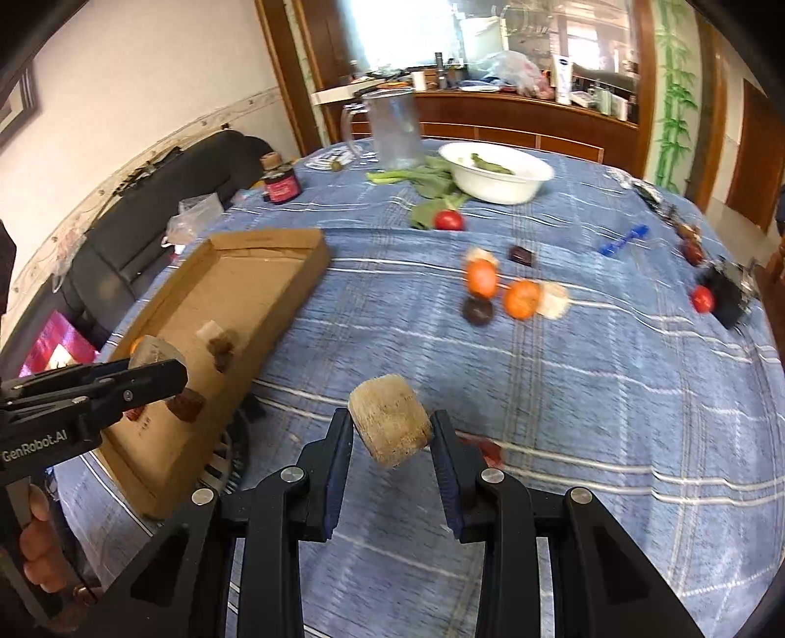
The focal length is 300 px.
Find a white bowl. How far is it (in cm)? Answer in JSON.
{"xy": [491, 187], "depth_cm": 31.5}
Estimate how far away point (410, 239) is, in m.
0.31
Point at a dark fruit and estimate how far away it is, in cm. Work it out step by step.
Location: (478, 308)
Edge pixels: (462, 307), (493, 315)
Size in pixels = sqrt((493 - 462)^2 + (315 - 307)^2) = 32 px
True size ≈ 2.5 cm
Distance from the camera = focal length * true size / size in pixels = 300 * 2.5 / 32 = 23.4 cm
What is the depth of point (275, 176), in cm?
41.8
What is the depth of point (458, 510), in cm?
6.7
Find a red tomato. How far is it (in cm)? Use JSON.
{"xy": [448, 220], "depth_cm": 29.8}
